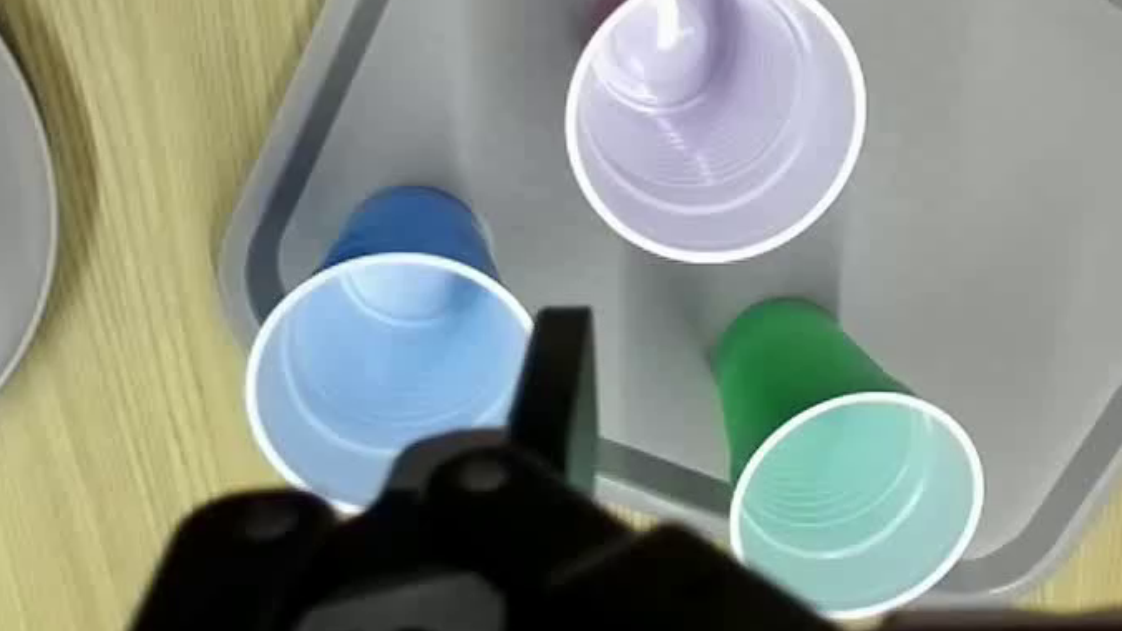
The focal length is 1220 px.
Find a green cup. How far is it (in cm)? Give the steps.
Position in the image: (857, 472)
Edge pixels: (717, 381), (945, 574)
Apparent span = sqrt((945 - 717)^2 + (574 - 381)^2) = 299 px
True span: about 11.8 cm
Depth = focal length * true span / apparent span = 1220 * 11.8 / 299 = 48.1 cm
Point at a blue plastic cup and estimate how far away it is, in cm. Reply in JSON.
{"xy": [392, 344], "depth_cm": 48.4}
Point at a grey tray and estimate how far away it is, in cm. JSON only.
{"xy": [1034, 253], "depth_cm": 54.2}
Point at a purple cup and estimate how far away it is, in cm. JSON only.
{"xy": [717, 95], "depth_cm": 46.7}
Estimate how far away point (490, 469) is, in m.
0.12
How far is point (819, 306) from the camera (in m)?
0.53
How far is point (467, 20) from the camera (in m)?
0.46
